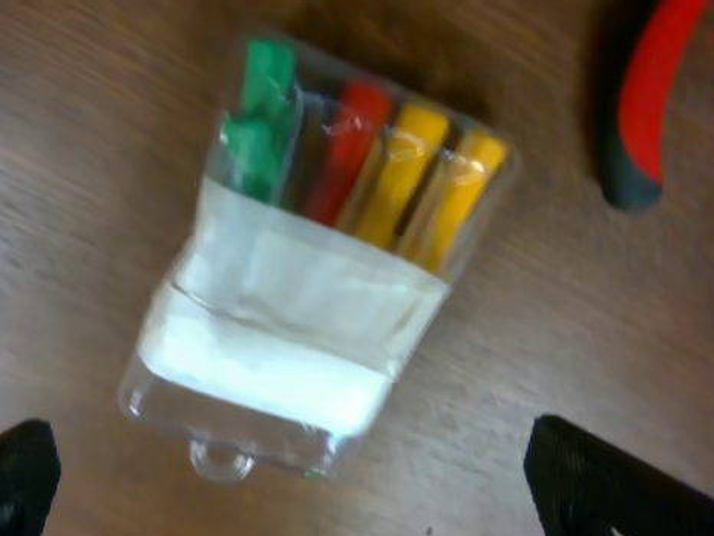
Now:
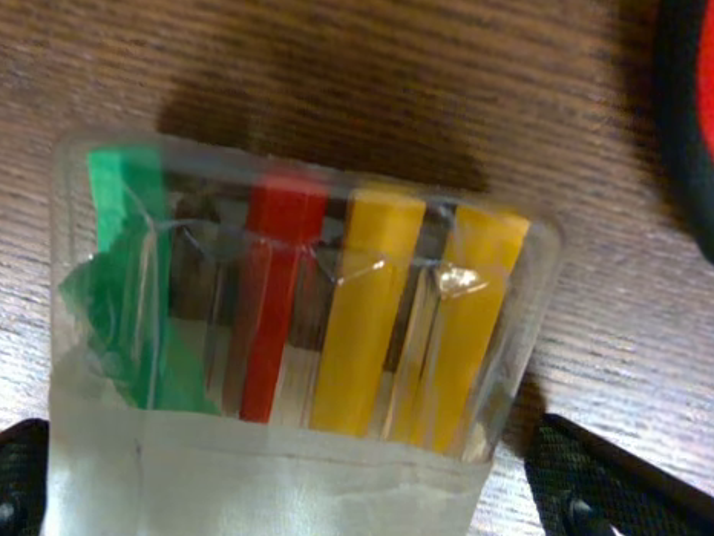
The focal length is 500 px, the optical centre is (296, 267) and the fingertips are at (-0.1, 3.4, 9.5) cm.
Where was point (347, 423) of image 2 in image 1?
[376, 240]
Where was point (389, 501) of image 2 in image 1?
[390, 292]
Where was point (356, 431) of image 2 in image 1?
[381, 246]
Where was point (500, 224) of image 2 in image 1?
[493, 141]
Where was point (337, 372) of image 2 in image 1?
[377, 207]
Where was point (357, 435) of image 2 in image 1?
[382, 249]
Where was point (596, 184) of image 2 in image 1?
[554, 139]
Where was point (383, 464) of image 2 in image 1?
[393, 270]
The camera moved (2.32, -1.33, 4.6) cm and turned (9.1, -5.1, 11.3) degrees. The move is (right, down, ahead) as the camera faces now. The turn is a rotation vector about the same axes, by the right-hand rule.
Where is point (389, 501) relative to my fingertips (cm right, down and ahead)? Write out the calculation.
Same point in image 1: (390, 292)
Lens distortion: small
With the camera's turn undone = (390, 292) rotated by (-9.1, 5.1, -11.3) degrees = (450, 349)
Disparity in y = 349 - 501 = -152 px
Pixels from centre = 349 - 267 = 82 px
Depth = (focal length * move down - pixels from centre * move ahead) / disparity = (500 * (-1.33) - 82 * 4.6) / (-152) = (-665 - 377.2) / (-152) = -1042.2 / (-152) = 6.9 cm
Right of the camera = (x - centre x) * depth / focal length = (389 - 296) * 6.9 / 500 = 1.3 cm
Down from the camera = (y - centre y) * depth / focal length = (501 - 267) * 6.9 / 500 = 3.2 cm
Offset = (right, down, depth) - fingertips = (1.3, 3.2, 6.9) - (-0.1, 3.4, 9.5) = (1.4, -0.2, -2.6) cm
Would closing now pinch that exact spot? maybe
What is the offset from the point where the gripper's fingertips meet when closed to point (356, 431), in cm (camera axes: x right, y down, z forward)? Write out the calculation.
Same point in image 1: (381, 246)
Lens distortion: small
With the camera's turn undone = (381, 246) rotated by (-9.1, 5.1, -11.3) degrees = (430, 304)
Disparity in y = 304 - 431 = -127 px
Pixels from centre = 304 - 267 = 37 px
Depth = (focal length * move down - pixels from centre * move ahead) / disparity = (500 * (-1.33) - 37 * 4.6) / (-127) = (-665 - 170.2) / (-127) = -835.2 / (-127) = 6.6 cm
Right of the camera = (x - centre x) * depth / focal length = (356 - 296) * 6.6 / 500 = 0.8 cm
Down from the camera = (y - centre y) * depth / focal length = (431 - 267) * 6.6 / 500 = 2.2 cm
Offset = (right, down, depth) - fingertips = (0.8, 2.2, 6.6) - (-0.1, 3.4, 9.5) = (0.9, -1.2, -2.9) cm
Would closing now pinch that exact spot? no
